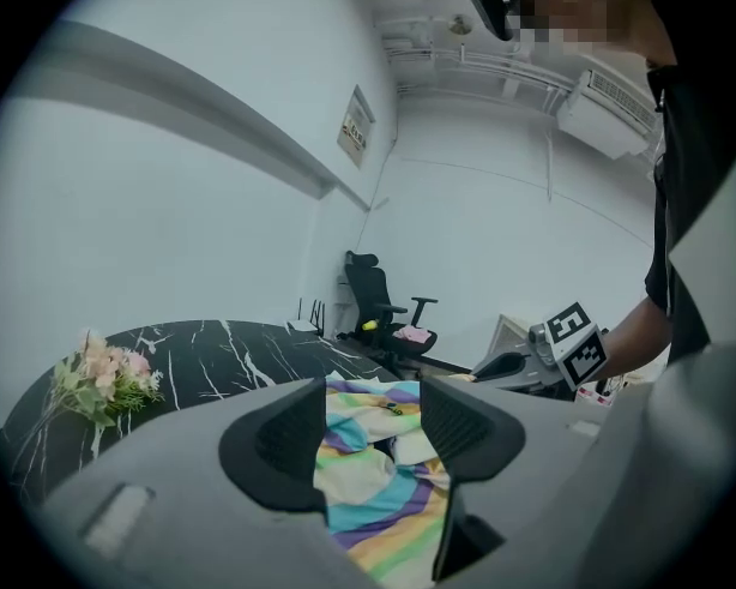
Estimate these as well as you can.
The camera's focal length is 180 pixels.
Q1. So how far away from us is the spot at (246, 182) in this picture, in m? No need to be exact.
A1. 0.68 metres

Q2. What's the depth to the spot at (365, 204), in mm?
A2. 1648 millimetres

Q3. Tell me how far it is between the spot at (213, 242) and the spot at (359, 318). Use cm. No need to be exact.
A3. 109 centimetres

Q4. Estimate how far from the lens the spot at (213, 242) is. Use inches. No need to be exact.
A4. 25 inches

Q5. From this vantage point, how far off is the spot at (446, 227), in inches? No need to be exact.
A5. 65 inches

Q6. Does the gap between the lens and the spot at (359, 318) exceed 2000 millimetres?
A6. no

